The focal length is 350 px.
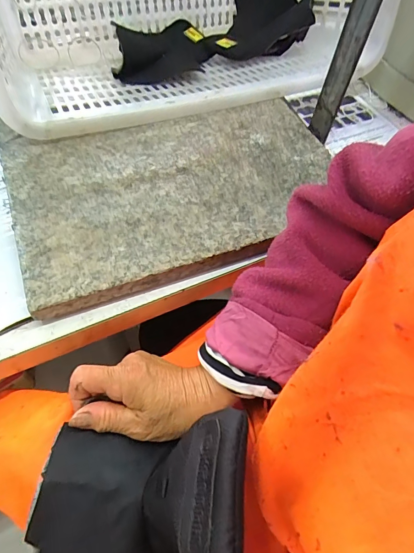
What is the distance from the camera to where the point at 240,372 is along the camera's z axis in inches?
10.98

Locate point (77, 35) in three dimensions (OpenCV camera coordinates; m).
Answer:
(-0.220, -0.409, 0.585)

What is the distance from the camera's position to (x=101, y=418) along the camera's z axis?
0.887 feet

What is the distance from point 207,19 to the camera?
63.5cm

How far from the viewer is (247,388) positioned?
27.5cm

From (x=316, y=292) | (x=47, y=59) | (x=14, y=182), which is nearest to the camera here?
(x=316, y=292)

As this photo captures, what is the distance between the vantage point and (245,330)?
28.6 cm

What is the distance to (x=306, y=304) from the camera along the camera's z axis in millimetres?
279

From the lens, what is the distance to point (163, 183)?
1.336ft

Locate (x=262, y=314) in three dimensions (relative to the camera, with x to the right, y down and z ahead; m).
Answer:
(0.046, 0.031, 0.289)

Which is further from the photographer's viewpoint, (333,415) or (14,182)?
(14,182)

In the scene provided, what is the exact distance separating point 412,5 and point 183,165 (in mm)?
439

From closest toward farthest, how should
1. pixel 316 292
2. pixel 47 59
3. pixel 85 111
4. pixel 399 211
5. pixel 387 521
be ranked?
pixel 387 521, pixel 399 211, pixel 316 292, pixel 85 111, pixel 47 59

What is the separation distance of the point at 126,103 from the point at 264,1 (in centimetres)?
38.7

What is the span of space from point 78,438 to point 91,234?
0.193 metres

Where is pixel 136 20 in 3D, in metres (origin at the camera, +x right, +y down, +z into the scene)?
(-0.123, -0.448, 0.605)

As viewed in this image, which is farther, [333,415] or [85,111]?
[85,111]

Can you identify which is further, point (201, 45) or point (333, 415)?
point (201, 45)

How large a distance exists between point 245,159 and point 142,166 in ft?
0.432

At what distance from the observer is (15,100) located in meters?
0.404

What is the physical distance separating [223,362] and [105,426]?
0.343ft

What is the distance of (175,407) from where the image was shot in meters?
0.274

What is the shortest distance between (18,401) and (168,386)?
165mm
